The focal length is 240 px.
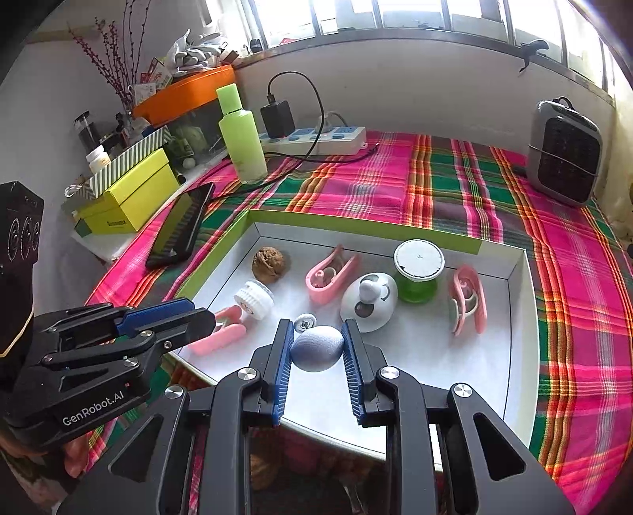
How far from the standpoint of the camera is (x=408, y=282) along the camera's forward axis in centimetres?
15.8

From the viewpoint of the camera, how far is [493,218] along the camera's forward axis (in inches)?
7.58

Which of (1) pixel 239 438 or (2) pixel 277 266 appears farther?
(2) pixel 277 266

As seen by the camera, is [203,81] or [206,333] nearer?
[206,333]

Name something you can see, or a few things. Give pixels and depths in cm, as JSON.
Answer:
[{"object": "green-rimmed tray", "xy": [356, 224], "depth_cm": 18.3}, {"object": "grey ball", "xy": [317, 348], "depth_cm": 10.1}, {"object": "plaid tablecloth", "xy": [455, 185], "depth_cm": 24.8}]

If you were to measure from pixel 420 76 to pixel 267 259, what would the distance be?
0.470 meters

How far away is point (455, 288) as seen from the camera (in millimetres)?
142

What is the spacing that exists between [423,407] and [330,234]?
15.9 cm

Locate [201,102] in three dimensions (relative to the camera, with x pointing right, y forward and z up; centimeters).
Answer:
(-24.2, 39.4, 34.9)

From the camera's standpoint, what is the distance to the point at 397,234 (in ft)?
0.563

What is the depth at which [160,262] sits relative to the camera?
25.2 cm

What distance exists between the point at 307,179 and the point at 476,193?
0.215 m

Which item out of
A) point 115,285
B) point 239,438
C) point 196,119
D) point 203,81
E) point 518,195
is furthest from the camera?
point 196,119

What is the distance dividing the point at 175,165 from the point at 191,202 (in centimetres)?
29.1

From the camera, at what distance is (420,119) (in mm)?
406

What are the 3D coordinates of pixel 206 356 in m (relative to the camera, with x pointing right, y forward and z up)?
(-0.083, 0.165, -0.069)

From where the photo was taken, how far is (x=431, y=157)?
30.5cm

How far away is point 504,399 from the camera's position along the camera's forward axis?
98 millimetres
